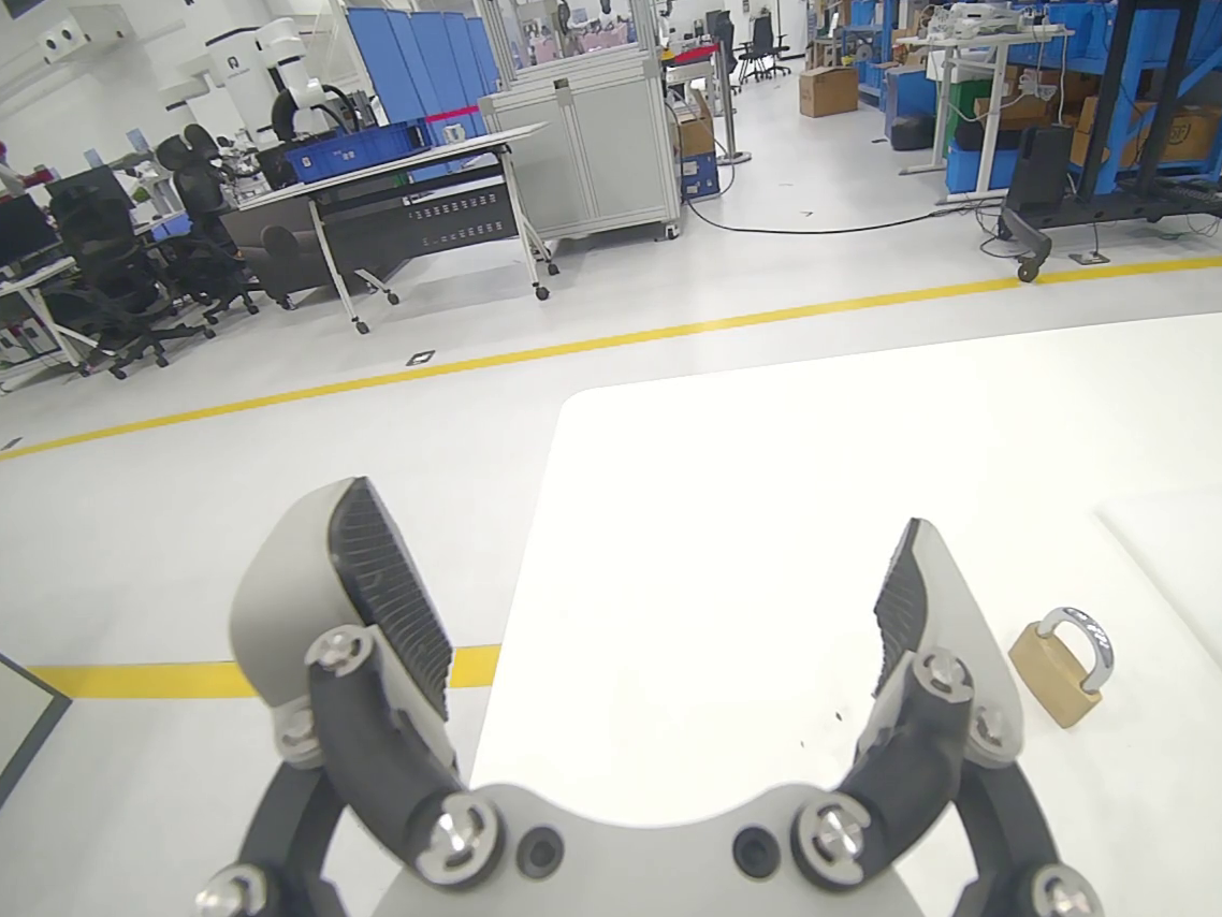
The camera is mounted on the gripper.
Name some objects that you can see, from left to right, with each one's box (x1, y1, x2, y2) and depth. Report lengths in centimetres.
- black office chair: [156, 125, 262, 325]; 332.2 cm
- blue plastic bin: [286, 120, 434, 183]; 220.3 cm
- cardboard box: [672, 93, 715, 159]; 323.1 cm
- blue plastic bin: [681, 152, 719, 199]; 336.9 cm
- black office chair: [738, 12, 790, 85]; 596.3 cm
- cardboard box: [799, 67, 859, 117]; 483.7 cm
- blue plastic bin: [946, 140, 1018, 194]; 253.8 cm
- brass padlock: [1009, 607, 1114, 728]; 23.9 cm
- cardboard box: [1071, 97, 1222, 168]; 195.5 cm

